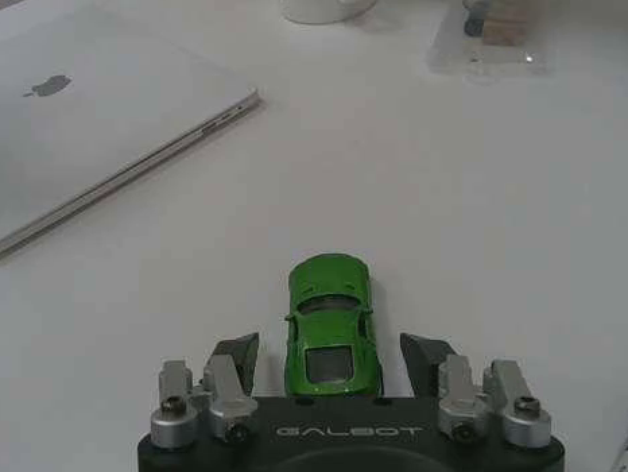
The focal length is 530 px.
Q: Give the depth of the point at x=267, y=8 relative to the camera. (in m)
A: Roughly 0.474 m.
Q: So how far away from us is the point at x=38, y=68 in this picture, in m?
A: Roughly 0.429 m.
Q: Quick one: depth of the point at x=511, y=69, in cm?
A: I'd say 34.2 cm.
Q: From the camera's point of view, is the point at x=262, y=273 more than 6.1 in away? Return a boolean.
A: True
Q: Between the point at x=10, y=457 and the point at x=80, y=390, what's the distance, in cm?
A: Close to 3.4 cm.
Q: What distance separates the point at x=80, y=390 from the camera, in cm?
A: It's roughly 22.1 cm from the lens.
